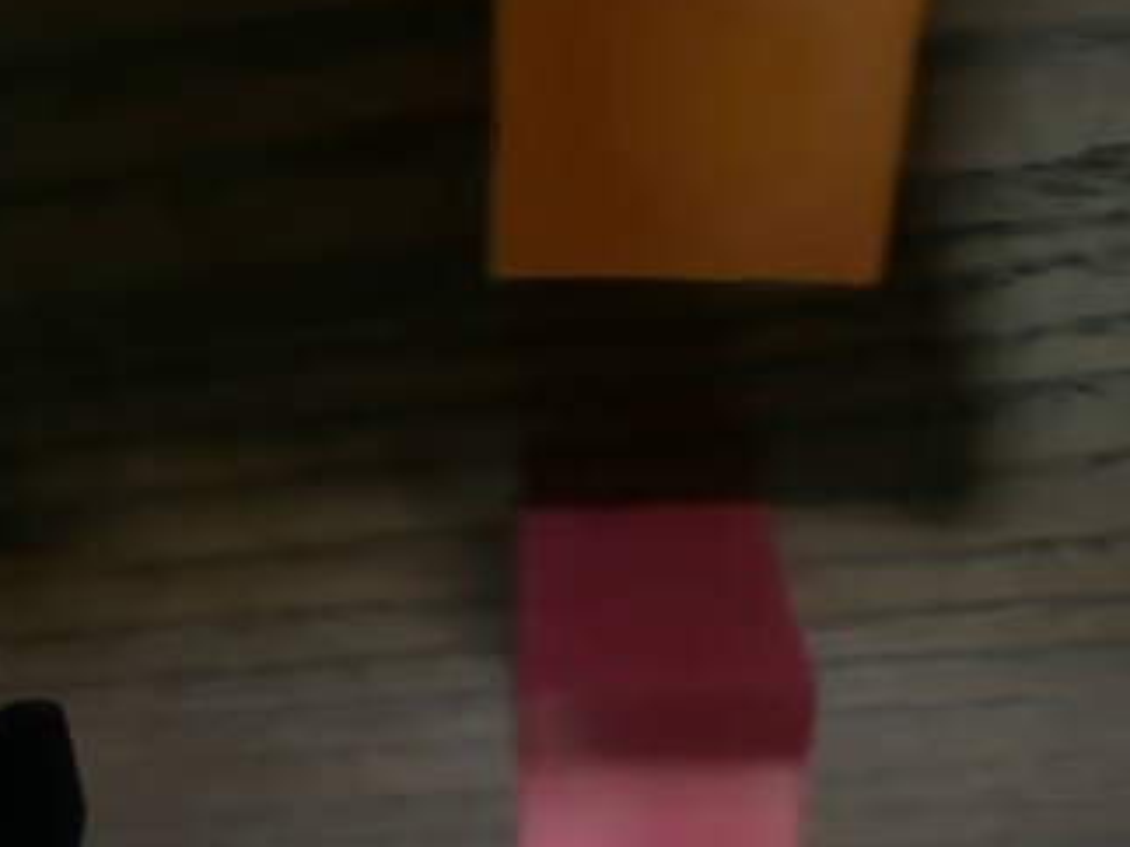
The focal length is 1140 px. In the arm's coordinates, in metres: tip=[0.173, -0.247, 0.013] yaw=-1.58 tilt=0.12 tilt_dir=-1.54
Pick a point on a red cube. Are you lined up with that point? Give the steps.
Red cube: at (662, 740)
Going straight down, the gripper lands at: (607, 783)
Error right in the picture ≈ 0.004 m
Error up in the picture ≈ 0.007 m
Picture right, in the arm's axes = (cos(yaw), sin(yaw)) = (cos(-1.58), sin(-1.58)) = (-0.009, -1.000)
Picture up, in the arm's axes = (-sin(yaw), cos(yaw)) = (1.000, -0.009)
Move = error right × picture right + error up × picture up = 0.004 × (-0.009, -1.000) + 0.007 × (1.000, -0.009) = (0.007, -0.004) m
Target = tip + move = (0.173, -0.247) + (0.007, -0.004) = (0.180, -0.251) m
Distance to move = √(0.007² + (-0.004)²) = 0.008 m
Lined up (within 0.02 m)? 0.008 < 0.02, so yes
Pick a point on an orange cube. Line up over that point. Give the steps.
Orange cube: at (708, 54)
Going straight down, the gripper lands at: (607, 783)
Error right in the picture ≈ 0.006 m
Error up in the picture ≈ 0.062 m
Picture right, in the arm's axes = (cos(yaw), sin(yaw)) = (cos(-1.58), sin(-1.58)) = (-0.009, -1.000)
Picture up, in the arm's axes = (-sin(yaw), cos(yaw)) = (1.000, -0.009)
Move = error right × picture right + error up × picture up = 0.006 × (-0.009, -1.000) + 0.062 × (1.000, -0.009) = (0.062, -0.007) m
Target = tip + move = (0.173, -0.247) + (0.062, -0.007) = (0.235, -0.254) m
Distance to move = √(0.062² + (-0.007)²) = 0.062 m
Lined up before moving (within 0.02 m)? 0.062 ≥ 0.02, so no
